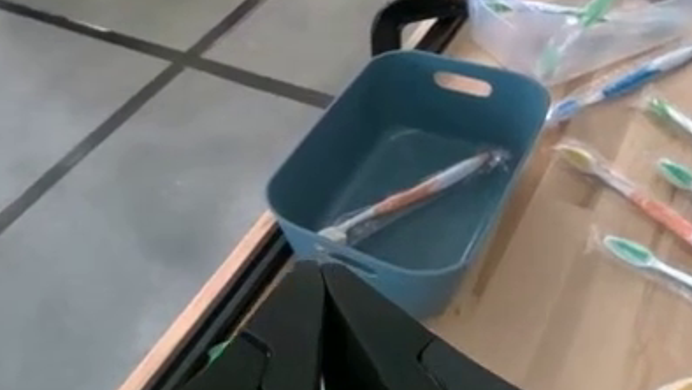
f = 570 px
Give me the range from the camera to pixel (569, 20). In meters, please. 0.56 meters
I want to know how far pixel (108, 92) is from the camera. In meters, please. 2.05 meters
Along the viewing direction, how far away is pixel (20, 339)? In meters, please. 1.36 meters
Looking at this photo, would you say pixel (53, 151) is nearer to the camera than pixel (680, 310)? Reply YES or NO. NO
